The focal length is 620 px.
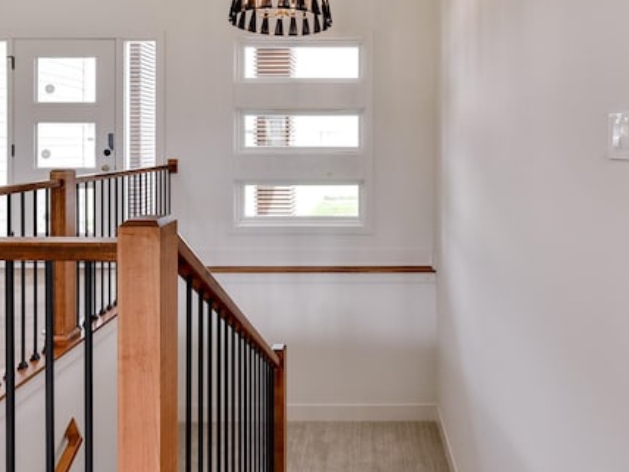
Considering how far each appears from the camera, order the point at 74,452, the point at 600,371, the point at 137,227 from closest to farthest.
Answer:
the point at 137,227 → the point at 600,371 → the point at 74,452

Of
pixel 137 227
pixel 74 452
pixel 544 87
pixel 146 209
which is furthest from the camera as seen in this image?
pixel 146 209

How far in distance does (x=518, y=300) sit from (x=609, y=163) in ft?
3.21

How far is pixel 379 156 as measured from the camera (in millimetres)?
5207

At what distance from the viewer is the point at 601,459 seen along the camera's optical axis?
62.7 inches

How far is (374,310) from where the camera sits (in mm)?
5229

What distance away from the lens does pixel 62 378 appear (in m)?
3.30

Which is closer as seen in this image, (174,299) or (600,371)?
(174,299)

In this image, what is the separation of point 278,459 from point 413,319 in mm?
2229

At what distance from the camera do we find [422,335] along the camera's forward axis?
5.20 m

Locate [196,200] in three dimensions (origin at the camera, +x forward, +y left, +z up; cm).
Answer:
(535, 99, 30)

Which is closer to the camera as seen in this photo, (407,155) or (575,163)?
(575,163)

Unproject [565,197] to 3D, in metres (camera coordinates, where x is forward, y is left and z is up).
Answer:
(1.84, -0.76, 0.12)

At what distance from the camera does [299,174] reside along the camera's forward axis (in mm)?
5300

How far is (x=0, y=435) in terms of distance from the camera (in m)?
2.73

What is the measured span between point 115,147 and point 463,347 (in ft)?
11.1

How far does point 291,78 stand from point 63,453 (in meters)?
3.29

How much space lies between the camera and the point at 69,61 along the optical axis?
538 centimetres

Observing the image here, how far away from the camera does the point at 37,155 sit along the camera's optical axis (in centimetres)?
544

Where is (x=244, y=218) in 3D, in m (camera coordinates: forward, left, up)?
(5.40, 0.59, 0.15)

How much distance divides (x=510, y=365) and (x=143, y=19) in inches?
167

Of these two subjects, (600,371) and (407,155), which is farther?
(407,155)

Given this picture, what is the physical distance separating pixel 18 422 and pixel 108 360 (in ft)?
3.21
